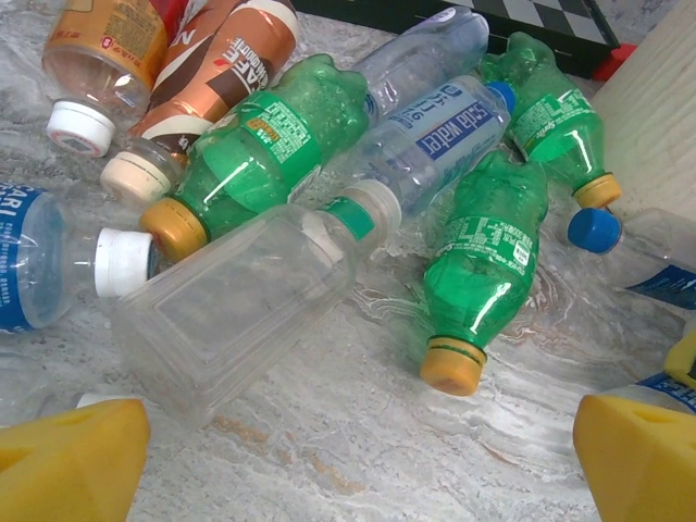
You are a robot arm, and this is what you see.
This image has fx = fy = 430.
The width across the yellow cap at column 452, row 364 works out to 0.027 metres.
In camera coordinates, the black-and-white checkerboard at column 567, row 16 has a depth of 0.435 metres.
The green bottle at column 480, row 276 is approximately 0.055 metres in width.
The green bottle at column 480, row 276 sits 0.228 metres from the camera.
